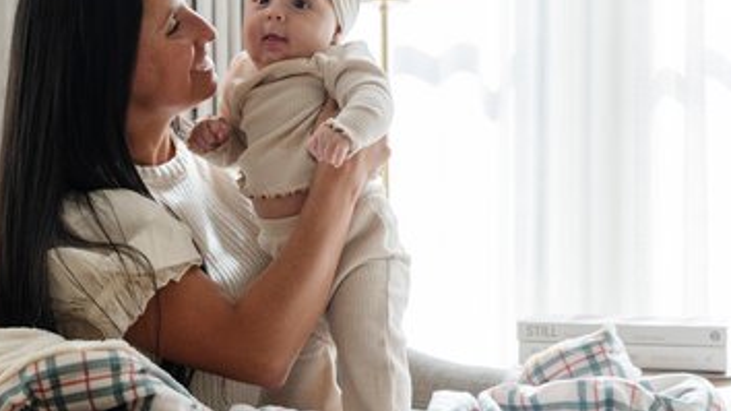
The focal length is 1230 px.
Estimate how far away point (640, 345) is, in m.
1.906
